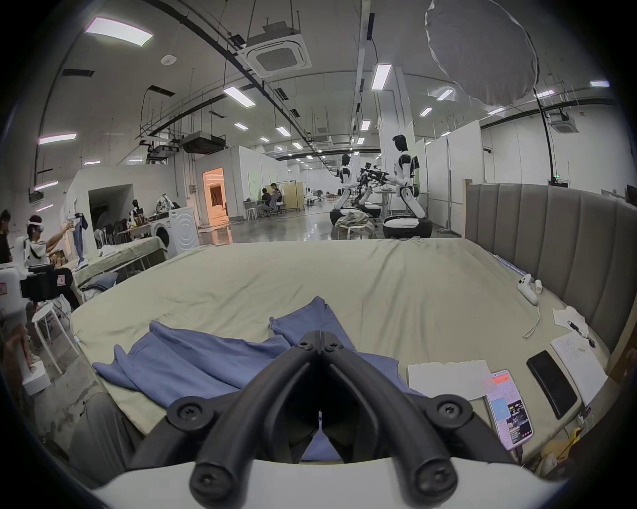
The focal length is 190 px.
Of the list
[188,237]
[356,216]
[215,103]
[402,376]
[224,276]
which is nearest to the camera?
[402,376]

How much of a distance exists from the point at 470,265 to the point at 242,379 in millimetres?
830

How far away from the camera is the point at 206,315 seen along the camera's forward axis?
43.9cm

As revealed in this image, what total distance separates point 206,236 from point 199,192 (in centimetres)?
337.4

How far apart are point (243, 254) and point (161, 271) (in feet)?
1.684

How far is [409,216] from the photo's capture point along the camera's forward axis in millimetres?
2530

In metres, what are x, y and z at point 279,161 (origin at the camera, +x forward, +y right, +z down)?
(7.698, -1.749, -4.158)

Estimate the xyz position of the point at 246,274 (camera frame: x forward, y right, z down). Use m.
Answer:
(0.706, -0.283, 0.079)

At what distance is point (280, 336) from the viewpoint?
0.357 metres

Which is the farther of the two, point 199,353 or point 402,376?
point 199,353

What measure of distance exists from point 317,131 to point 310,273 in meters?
9.090

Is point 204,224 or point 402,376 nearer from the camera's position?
point 402,376

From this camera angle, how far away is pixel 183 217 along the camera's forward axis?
94.84 inches

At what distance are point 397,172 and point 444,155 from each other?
134.0 cm

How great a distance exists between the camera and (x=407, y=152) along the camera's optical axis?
2.118m

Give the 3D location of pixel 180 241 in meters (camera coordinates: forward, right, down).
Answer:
(2.359, -2.083, -0.205)

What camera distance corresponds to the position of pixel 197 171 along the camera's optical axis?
6.649 metres

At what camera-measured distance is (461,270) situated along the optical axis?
573mm

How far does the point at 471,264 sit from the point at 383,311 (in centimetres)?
50.3

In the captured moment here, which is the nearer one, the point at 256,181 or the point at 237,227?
the point at 237,227

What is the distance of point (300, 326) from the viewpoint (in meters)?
0.389

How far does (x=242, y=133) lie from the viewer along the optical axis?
7420 millimetres

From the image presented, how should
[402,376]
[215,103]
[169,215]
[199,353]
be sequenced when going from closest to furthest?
1. [402,376]
2. [199,353]
3. [169,215]
4. [215,103]
